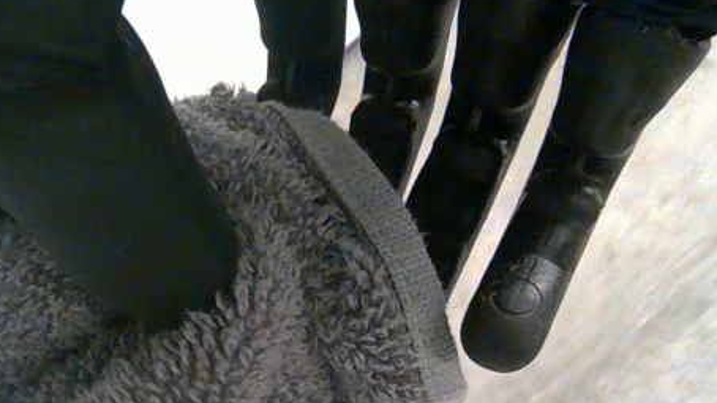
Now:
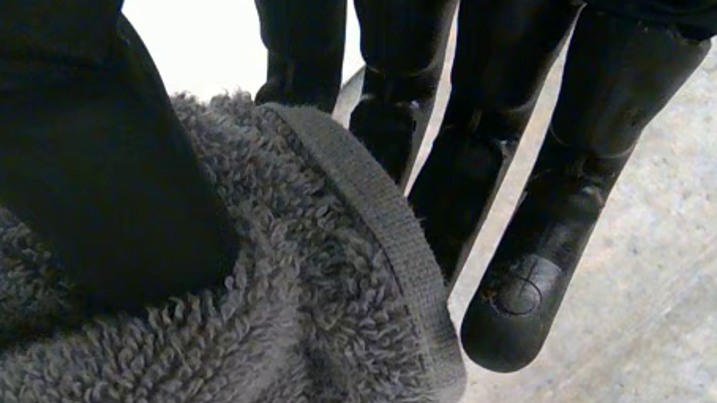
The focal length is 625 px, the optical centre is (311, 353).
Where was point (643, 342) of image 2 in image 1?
[619, 354]
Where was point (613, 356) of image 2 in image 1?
[587, 369]
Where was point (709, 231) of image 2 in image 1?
[689, 237]
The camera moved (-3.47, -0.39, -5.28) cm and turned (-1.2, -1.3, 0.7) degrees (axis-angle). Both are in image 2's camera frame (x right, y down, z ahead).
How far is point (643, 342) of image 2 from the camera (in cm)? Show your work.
In image 1: (619, 354)
Lens distortion: small
Without the rotation = (619, 354) rotated by (1.2, 1.3, -0.7) degrees = (637, 337)
Shift in x = 637 - 643 = -6 px, too small to triangulate
Estimated depth ~ 68.2 cm
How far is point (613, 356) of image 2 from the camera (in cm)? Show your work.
In image 1: (587, 369)
Lens distortion: small
Without the rotation = (587, 369) rotated by (1.2, 1.3, -0.7) degrees = (604, 353)
Shift in x = 604 - 613 = -9 px, too small to triangulate
Estimated depth ~ 69.3 cm
